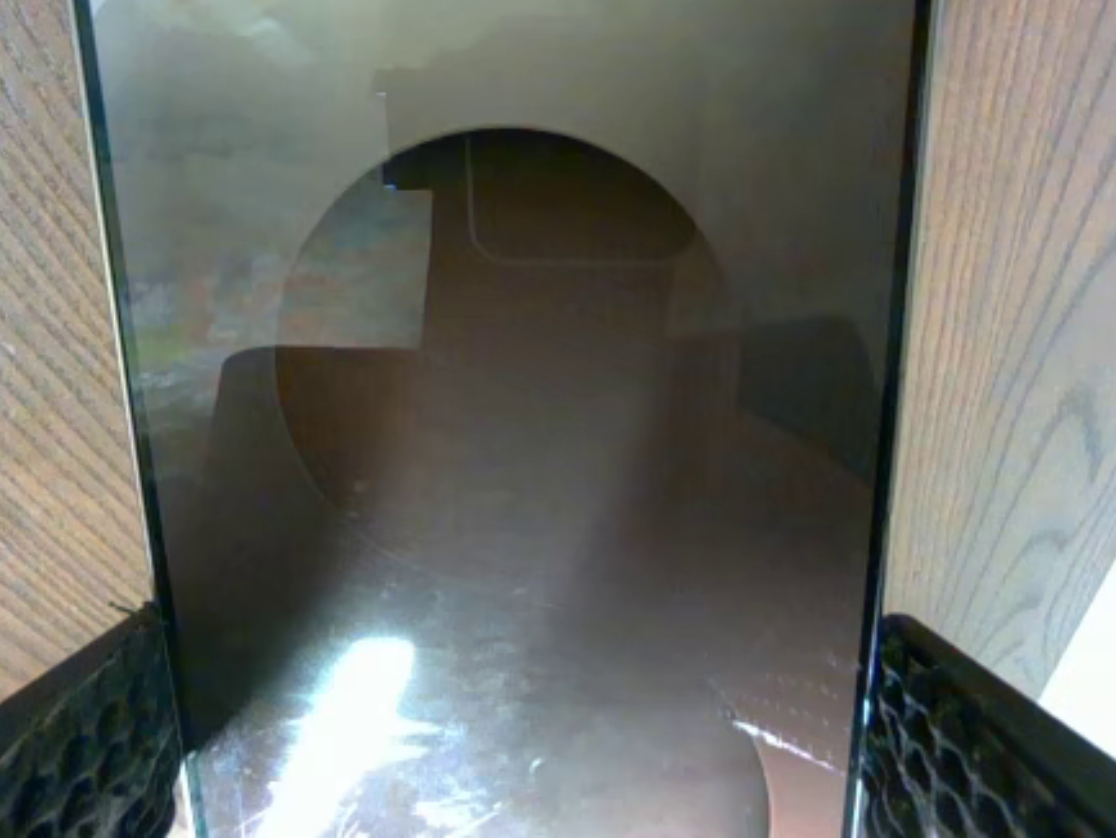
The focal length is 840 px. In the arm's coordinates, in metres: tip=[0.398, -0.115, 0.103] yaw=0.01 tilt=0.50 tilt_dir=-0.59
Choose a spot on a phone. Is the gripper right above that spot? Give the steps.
Phone: at (507, 145)
Going straight down, the gripper lands at: (497, 671)
Gap right in the picture ≈ 0.011 m
Gap up in the picture ≈ 0.053 m
Picture right, in the arm's axes = (cos(yaw), sin(yaw)) = (cos(0.01), sin(0.01)) = (1.000, 0.010)
Picture up, in the arm's axes = (-sin(yaw), cos(yaw)) = (-0.010, 1.000)
Move = gap right × picture right + gap up × picture up = 0.011 × (1.000, 0.010) + 0.053 × (-0.010, 1.000) = (0.010, 0.053) m
Target = tip + move = (0.398, -0.115) + (0.010, 0.053) = (0.408, -0.062) m
Length of the move = √(0.010² + 0.053²) = 0.054 m
Lined up (within 0.02 m)? 0.054 ≥ 0.02, so no
